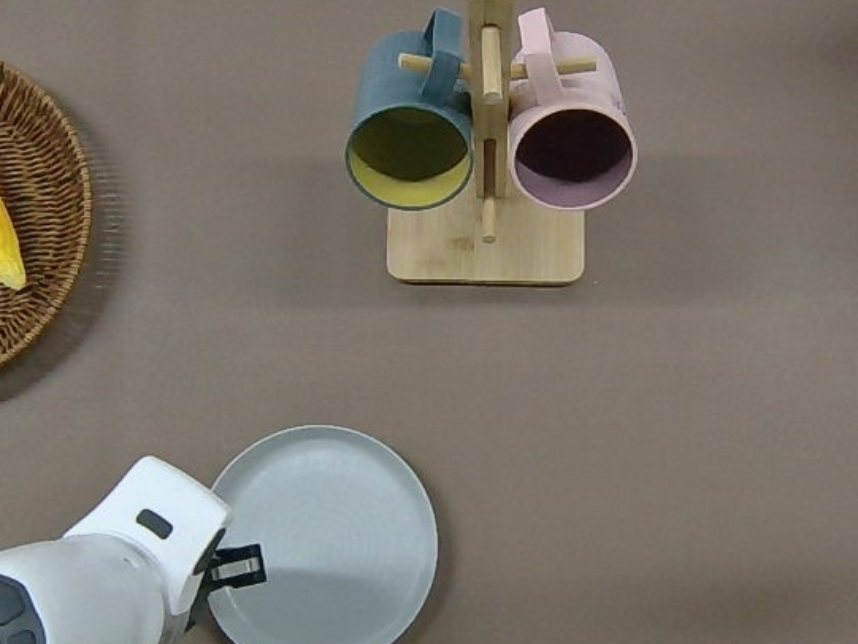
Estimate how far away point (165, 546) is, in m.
0.64
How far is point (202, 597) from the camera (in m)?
0.70
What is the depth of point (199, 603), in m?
0.70
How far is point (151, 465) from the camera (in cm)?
65.0
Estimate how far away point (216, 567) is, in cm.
74.1
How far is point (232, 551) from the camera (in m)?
0.78
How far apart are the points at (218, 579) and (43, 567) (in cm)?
21.1
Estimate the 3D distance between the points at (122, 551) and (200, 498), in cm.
5.5
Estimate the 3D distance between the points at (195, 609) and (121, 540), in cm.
9.1
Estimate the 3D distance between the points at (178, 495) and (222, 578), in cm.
11.6
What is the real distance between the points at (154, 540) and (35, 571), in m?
0.12
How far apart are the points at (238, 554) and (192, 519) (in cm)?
12.8
